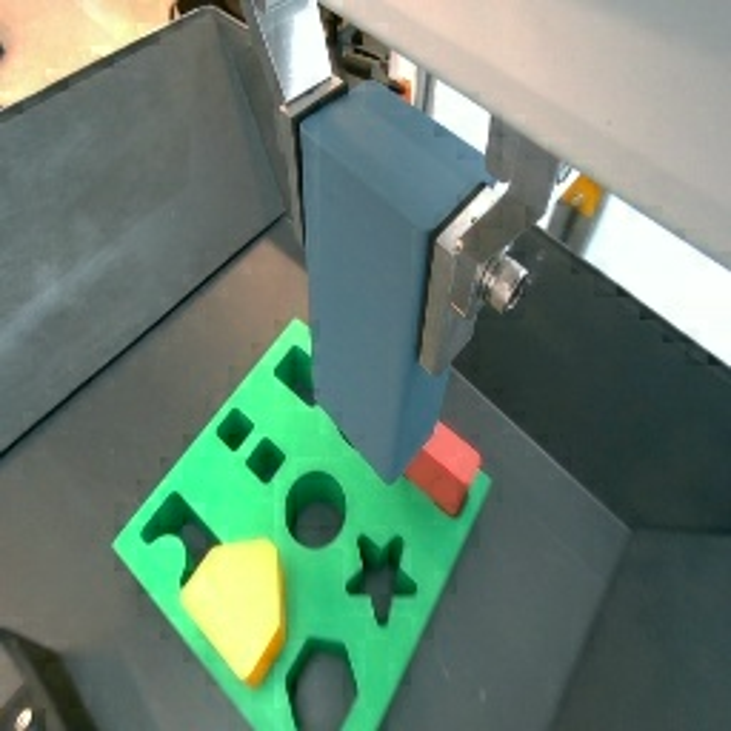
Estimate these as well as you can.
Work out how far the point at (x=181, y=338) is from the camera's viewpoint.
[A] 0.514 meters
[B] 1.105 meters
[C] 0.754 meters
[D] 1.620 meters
[A] 0.514 meters
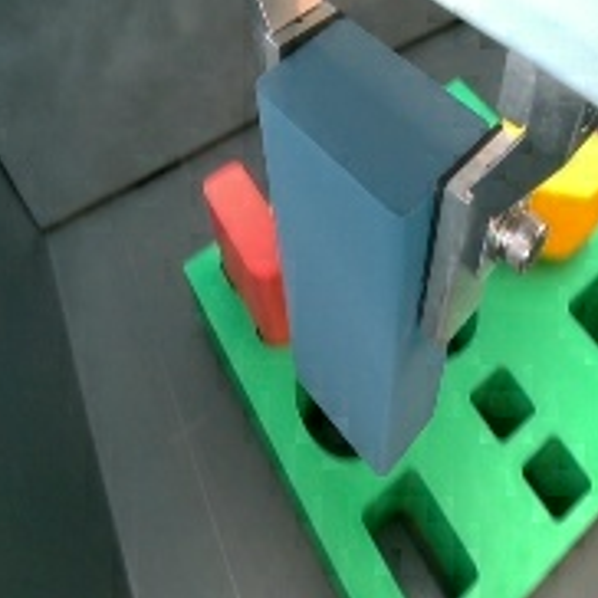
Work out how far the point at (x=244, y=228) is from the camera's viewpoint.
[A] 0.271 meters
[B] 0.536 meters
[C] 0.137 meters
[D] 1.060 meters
[A] 0.271 meters
